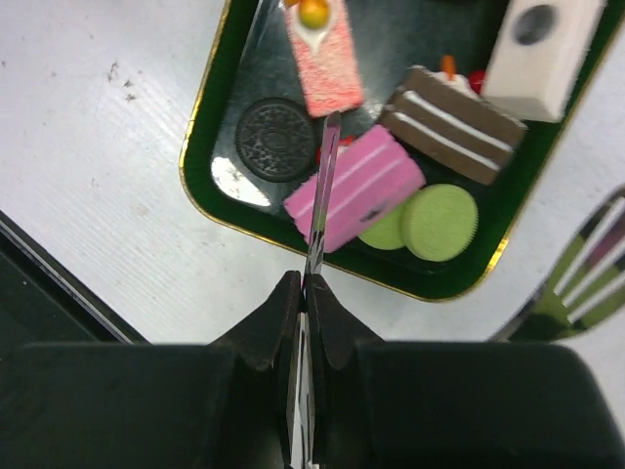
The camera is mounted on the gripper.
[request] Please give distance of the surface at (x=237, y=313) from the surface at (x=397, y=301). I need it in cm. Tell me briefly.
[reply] Roughly 10.4 cm in a straight line.
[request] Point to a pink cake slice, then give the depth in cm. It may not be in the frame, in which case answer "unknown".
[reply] (x=356, y=187), 18.9 cm
